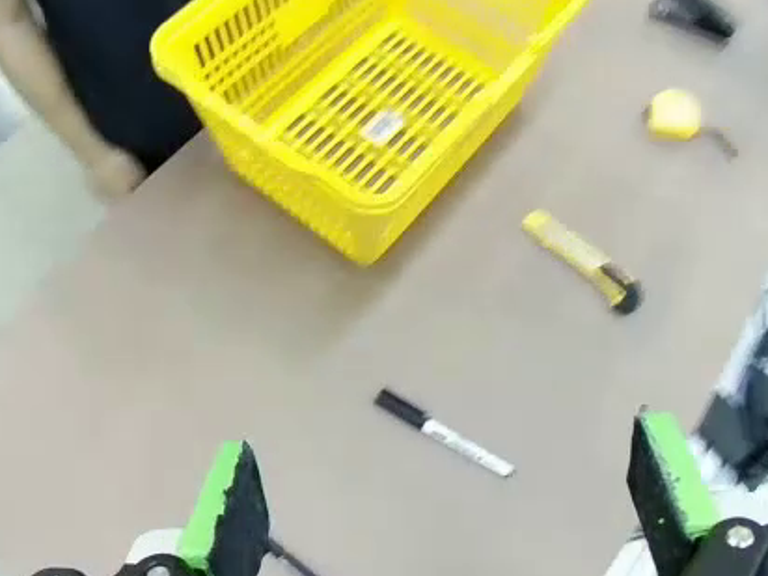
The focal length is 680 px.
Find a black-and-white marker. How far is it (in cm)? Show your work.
Location: (409, 412)
Endpoints: (379, 395), (509, 473)
Apparent size = √((509 − 379)² + (473 − 395)²) = 152 px
Physical size ≈ 13.5 cm
Distance = focal length × physical size ÷ apparent size = 680 × 13.5 ÷ 152 = 60.4 cm
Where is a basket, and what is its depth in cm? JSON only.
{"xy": [351, 62], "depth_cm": 75.3}
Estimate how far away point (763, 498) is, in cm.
70.3
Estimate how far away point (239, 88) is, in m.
0.633
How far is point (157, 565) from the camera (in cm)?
10.4
